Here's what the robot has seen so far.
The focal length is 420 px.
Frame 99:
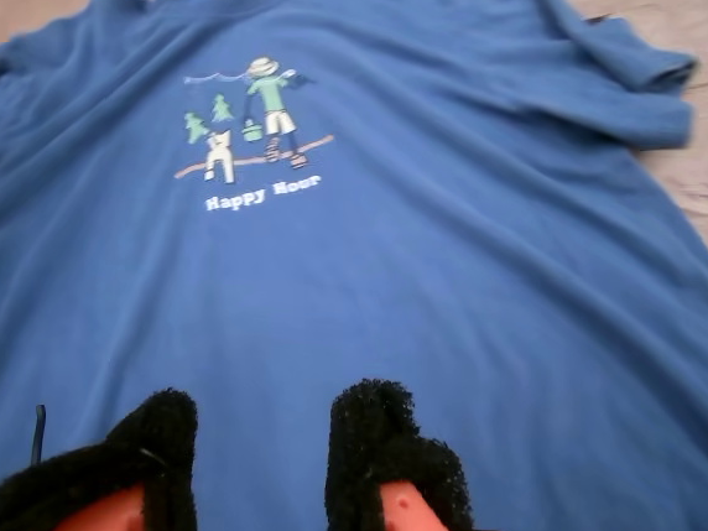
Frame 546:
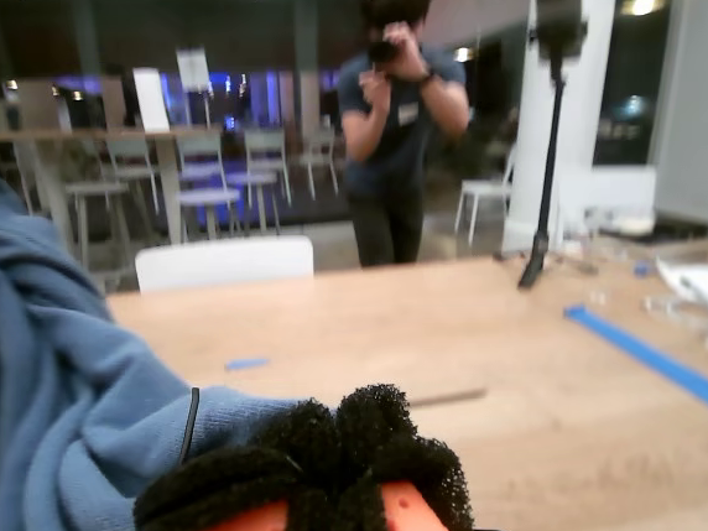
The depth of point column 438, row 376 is 596 millimetres.
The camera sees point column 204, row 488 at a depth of 77 millimetres.
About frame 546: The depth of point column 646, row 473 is 449 millimetres.
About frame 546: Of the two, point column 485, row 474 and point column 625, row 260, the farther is point column 625, row 260.
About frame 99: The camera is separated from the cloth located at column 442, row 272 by 253 millimetres.
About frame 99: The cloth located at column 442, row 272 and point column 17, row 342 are 252 millimetres apart.
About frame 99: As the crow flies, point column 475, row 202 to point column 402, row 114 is 86 millimetres.
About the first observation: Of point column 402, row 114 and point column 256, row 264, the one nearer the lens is point column 256, row 264.
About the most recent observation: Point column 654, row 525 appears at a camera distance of 393 millimetres.
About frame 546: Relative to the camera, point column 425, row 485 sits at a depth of 83 millimetres.
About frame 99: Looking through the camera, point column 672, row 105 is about 308 millimetres away.
